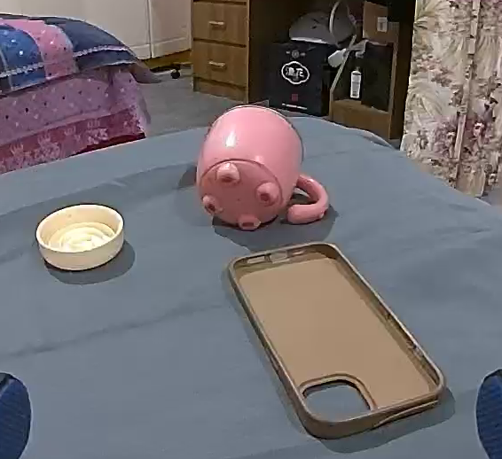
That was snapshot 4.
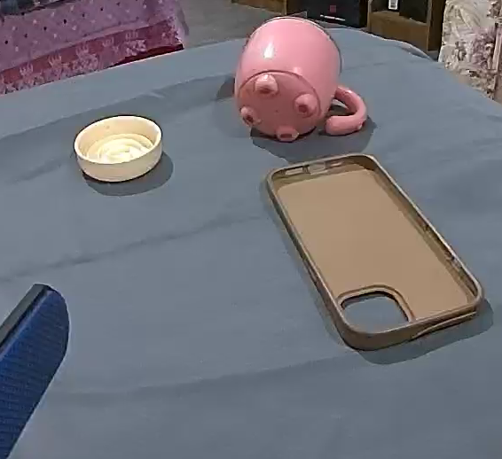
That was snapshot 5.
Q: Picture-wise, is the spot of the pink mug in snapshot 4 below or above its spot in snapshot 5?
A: Below
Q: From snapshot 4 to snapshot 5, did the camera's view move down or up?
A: Down
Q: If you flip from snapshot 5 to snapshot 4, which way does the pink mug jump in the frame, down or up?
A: Down
